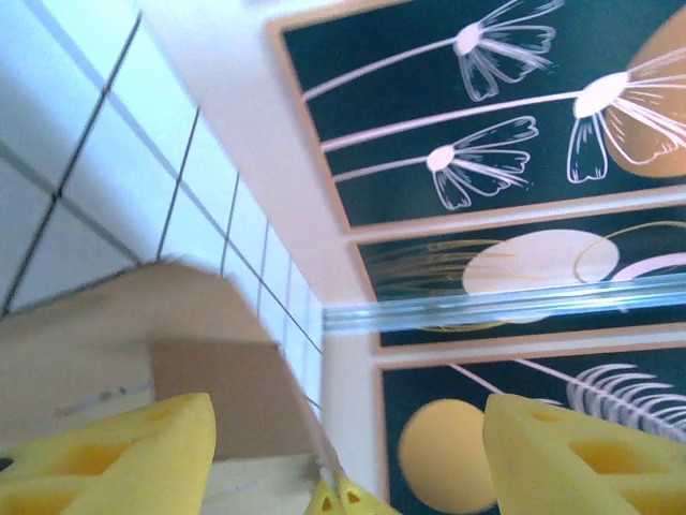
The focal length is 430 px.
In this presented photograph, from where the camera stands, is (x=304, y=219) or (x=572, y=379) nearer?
(x=304, y=219)

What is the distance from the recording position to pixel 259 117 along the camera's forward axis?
45.5cm

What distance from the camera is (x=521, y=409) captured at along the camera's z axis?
0.081m

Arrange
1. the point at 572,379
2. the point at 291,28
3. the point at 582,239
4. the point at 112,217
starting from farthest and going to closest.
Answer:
the point at 572,379 → the point at 582,239 → the point at 291,28 → the point at 112,217

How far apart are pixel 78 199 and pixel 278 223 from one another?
350 millimetres

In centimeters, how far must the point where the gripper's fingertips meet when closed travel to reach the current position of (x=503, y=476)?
3.4

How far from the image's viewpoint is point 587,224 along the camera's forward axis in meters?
0.619

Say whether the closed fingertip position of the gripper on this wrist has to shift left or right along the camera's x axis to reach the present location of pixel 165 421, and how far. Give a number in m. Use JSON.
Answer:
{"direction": "left", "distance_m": 0.033}

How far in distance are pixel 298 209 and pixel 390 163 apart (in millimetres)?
148

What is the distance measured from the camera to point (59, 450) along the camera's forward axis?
67mm

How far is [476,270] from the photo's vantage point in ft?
2.403

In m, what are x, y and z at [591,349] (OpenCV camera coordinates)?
(0.445, 0.159, 0.747)

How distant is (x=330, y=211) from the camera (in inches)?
23.43

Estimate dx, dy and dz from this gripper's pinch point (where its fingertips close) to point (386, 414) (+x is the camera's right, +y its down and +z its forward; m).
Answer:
(0.081, 0.245, 0.672)

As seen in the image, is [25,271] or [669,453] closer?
[669,453]

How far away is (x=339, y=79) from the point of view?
0.417 metres

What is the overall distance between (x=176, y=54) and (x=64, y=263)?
23.5 cm

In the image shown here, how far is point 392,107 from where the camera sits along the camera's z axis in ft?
1.462

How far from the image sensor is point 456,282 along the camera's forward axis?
2.527 feet

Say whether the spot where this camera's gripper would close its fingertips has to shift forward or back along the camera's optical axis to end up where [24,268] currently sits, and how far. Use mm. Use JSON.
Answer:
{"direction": "forward", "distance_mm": 139}

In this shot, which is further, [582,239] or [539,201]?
[582,239]

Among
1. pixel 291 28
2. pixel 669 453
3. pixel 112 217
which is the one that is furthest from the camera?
pixel 291 28

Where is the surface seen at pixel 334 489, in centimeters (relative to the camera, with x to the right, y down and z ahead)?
(-0.3, 10.5, 19.2)

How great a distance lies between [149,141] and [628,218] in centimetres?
63.0

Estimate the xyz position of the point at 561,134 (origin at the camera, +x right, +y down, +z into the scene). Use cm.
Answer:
(24.8, -14.1, 47.4)

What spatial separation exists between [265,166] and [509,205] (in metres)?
0.334

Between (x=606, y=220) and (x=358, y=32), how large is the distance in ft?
1.512
